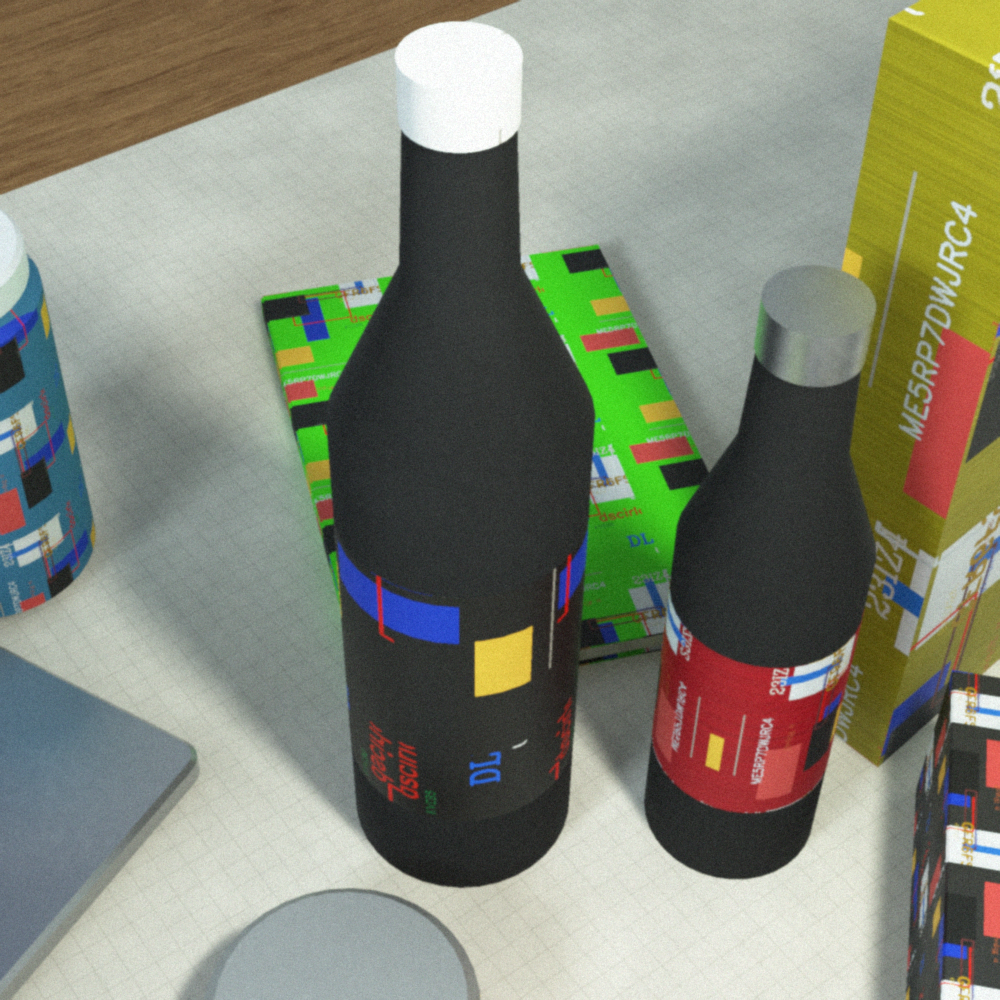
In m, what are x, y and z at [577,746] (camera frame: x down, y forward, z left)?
(0.090, 0.656, -0.028)

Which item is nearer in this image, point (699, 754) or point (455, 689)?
point (455, 689)

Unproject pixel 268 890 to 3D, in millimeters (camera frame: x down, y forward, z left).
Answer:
(133, 612, 79)

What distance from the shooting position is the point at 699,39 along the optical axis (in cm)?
99.3

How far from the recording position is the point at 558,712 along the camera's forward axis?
56.9 cm

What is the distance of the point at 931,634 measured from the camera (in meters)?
0.609

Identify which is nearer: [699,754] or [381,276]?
[699,754]

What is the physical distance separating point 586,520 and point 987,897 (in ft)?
0.538

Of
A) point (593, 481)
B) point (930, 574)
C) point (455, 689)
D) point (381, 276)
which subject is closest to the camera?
point (455, 689)

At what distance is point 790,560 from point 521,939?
0.573ft

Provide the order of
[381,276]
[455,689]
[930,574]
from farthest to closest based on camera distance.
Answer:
[381,276] → [930,574] → [455,689]

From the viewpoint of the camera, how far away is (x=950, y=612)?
61.1 cm

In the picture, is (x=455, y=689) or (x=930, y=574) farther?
(x=930, y=574)

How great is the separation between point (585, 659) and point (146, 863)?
0.179m

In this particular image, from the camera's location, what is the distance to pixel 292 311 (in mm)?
809

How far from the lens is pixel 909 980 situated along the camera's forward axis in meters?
0.583

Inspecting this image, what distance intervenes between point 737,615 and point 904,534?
83 millimetres

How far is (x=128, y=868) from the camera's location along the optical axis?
2.025 feet

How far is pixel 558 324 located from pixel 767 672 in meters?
0.303

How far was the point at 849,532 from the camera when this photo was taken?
51.4cm

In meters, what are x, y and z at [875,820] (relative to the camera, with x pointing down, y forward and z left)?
(0.113, 0.635, -0.133)

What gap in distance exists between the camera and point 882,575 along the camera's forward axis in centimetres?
59.3

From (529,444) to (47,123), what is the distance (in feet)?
6.653
